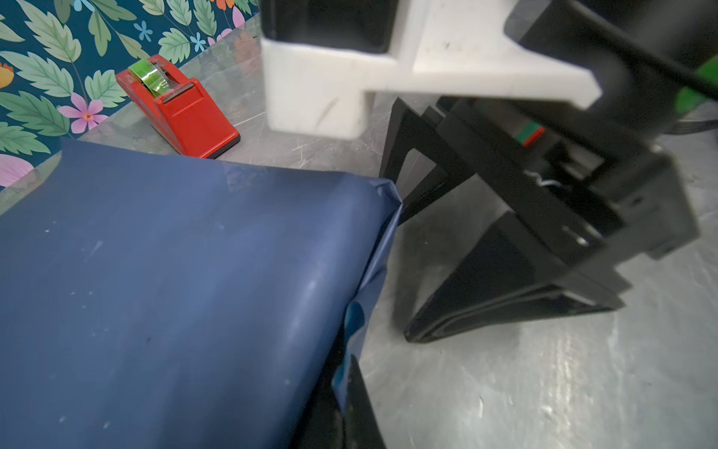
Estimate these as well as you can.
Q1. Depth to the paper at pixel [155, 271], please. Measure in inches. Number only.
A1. 4.3

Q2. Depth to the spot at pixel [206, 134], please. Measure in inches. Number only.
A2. 10.4

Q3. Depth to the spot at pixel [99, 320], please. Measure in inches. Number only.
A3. 4.2

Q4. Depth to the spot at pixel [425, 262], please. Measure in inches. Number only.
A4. 6.4

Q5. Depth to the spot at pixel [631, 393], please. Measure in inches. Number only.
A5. 4.4

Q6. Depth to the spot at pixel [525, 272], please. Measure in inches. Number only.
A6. 3.2

